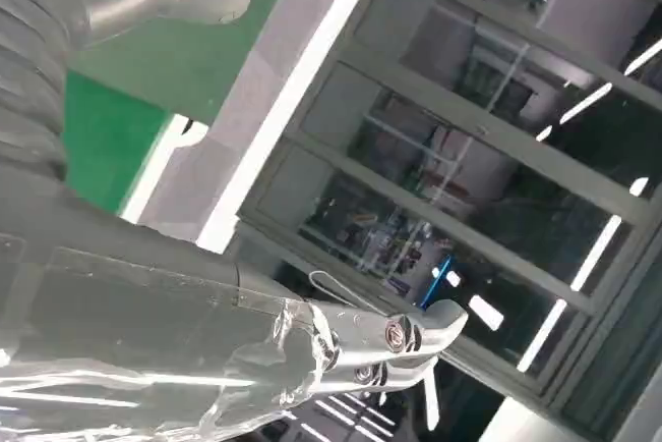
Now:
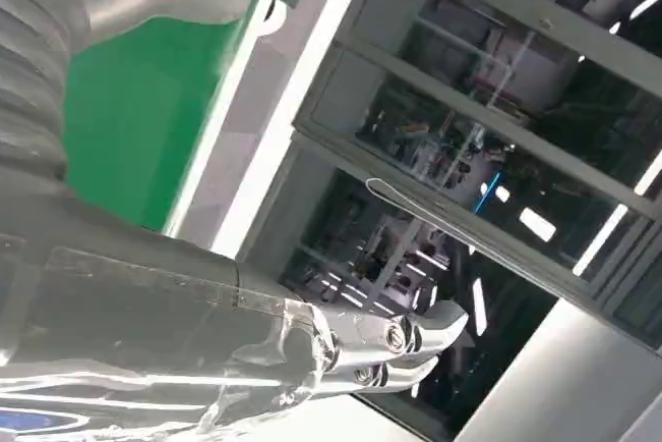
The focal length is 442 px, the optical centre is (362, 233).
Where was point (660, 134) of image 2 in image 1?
[590, 233]
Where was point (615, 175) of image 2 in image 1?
[552, 271]
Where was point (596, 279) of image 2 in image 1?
[541, 376]
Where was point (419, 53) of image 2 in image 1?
[367, 148]
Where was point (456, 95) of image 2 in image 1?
[399, 190]
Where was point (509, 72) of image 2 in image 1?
[454, 168]
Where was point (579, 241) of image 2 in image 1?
[521, 338]
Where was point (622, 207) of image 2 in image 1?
[562, 301]
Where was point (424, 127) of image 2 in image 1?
[373, 217]
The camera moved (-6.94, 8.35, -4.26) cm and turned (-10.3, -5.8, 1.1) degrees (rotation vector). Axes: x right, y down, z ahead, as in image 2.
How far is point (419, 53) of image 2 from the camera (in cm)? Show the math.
Match in image 1: (367, 148)
Lens distortion: small
With the camera's turn undone = (367, 148) rotated by (10.3, 5.8, -1.1) degrees = (411, 60)
Disparity in x = 411 - 419 = -8 px, too small to triangulate
Estimated depth ≈ 294.0 cm
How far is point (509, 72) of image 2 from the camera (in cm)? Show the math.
Match in image 1: (454, 168)
Lens distortion: small
With the camera's turn undone = (454, 168) rotated by (10.3, 5.8, -1.1) degrees = (505, 78)
Disparity in y = 78 - 72 = 6 px, too small to triangulate
Estimated depth ≈ 286.4 cm
